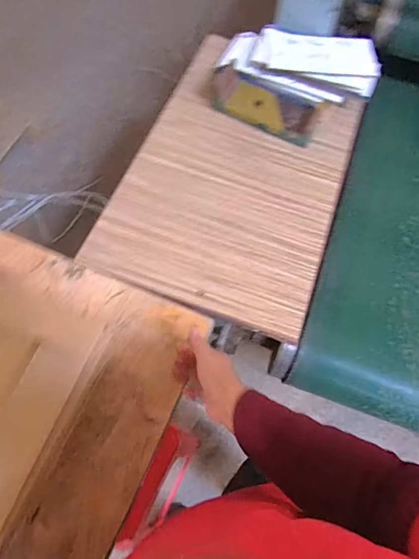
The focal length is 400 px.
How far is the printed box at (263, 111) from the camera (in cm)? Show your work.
Edge pixels: (211, 79), (313, 130)
Actual size ≈ 24.8 cm
Apparent size = √((313 − 211)² + (130 − 79)²) = 114 px
Depth = focal length × actual size ÷ apparent size = 400 × 24.8 ÷ 114 = 87.0 cm
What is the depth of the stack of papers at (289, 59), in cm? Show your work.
Edge pixels: (222, 55), (380, 76)
Actual size ≈ 35.8 cm
Apparent size = √((380 − 222)² + (76 − 55)²) = 159 px
Depth = focal length × actual size ÷ apparent size = 400 × 35.8 ÷ 159 = 90.1 cm
